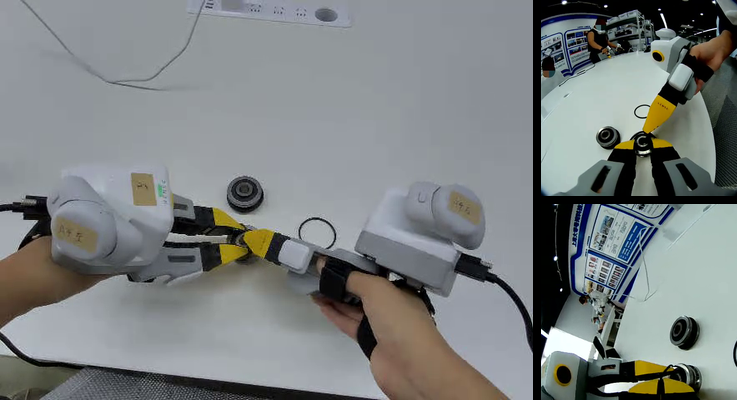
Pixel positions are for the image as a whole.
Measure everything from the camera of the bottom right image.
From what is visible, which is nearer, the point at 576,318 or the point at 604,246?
the point at 604,246

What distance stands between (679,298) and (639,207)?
2183mm

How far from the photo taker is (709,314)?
0.474 feet

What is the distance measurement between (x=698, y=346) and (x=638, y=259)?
9.094ft

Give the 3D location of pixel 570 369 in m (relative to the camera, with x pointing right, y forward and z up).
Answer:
(-0.087, 0.125, -0.075)

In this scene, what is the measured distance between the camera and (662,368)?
13.0cm

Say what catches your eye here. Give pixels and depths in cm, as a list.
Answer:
- metal wheel [689,375]: 10.7 cm

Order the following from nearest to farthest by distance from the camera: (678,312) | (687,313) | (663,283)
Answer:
(687,313), (678,312), (663,283)

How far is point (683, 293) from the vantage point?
9.02 inches

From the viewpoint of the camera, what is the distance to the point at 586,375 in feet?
0.480

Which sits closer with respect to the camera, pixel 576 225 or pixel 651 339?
pixel 651 339

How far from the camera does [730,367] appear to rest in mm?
85

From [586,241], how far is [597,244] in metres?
0.294

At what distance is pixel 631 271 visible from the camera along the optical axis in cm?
307.3

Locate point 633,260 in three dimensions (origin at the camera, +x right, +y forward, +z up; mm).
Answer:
(-150, 2788, 918)

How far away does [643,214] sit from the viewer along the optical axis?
1849 millimetres

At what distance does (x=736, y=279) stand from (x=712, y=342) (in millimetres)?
81

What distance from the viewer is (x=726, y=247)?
0.157 metres
